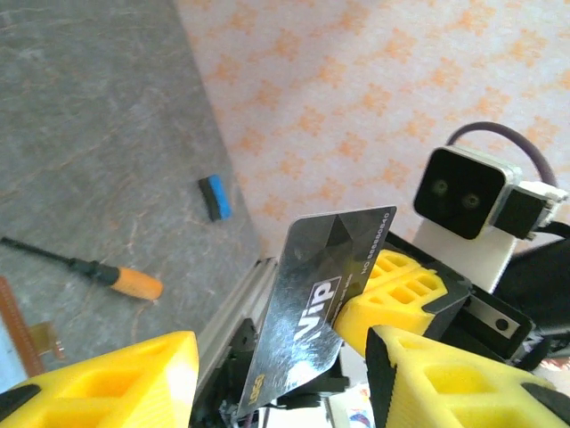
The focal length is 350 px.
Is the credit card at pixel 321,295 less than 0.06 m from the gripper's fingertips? yes
